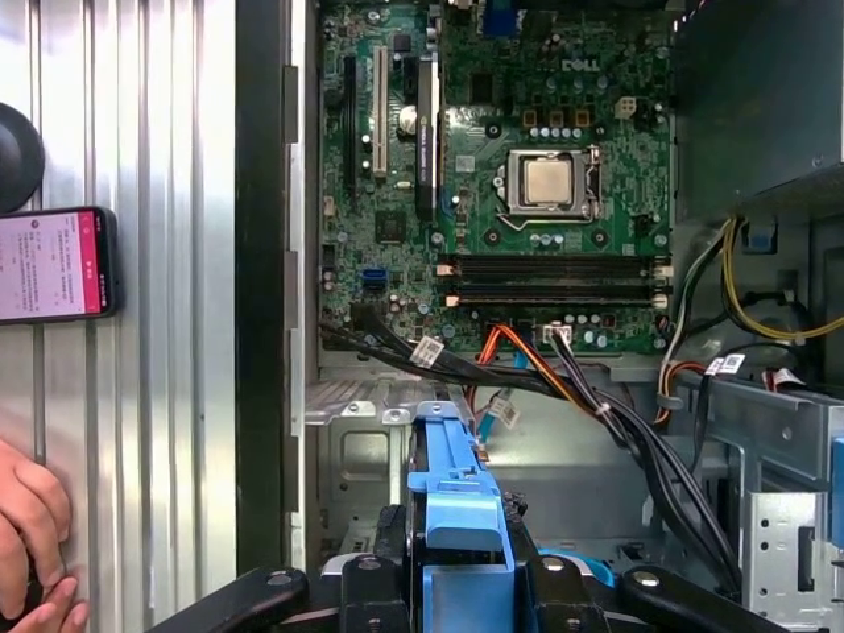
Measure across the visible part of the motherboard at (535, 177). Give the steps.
Real size ≈ 24.4 cm
Edges: (322, 176), (670, 178)
Size in the image = sqrt((670 - 322)^2 + (178 - 176)^2) = 348 px
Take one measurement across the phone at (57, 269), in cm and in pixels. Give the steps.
Real size ≈ 7.9 cm
Edges: (54, 210), (61, 321)
Size in the image = sqrt((61 - 54)^2 + (321 - 210)^2) = 111 px
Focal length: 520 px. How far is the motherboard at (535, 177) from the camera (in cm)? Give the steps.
Distance from the camera = focal length * real size / size in the image = 520 * 24.4 / 348 = 36.5 cm
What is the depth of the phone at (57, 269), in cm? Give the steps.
Distance from the camera = focal length * real size / size in the image = 520 * 7.9 / 111 = 37.0 cm
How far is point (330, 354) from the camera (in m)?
0.372
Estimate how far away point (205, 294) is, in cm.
38.1
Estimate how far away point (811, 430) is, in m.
0.232
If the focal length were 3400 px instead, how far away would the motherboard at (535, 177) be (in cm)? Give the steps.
Distance from the camera = focal length * real size / size in the image = 3400 * 24.4 / 348 = 238.4 cm
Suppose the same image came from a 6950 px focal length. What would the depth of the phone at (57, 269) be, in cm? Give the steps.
Distance from the camera = focal length * real size / size in the image = 6950 * 7.9 / 111 = 494.6 cm
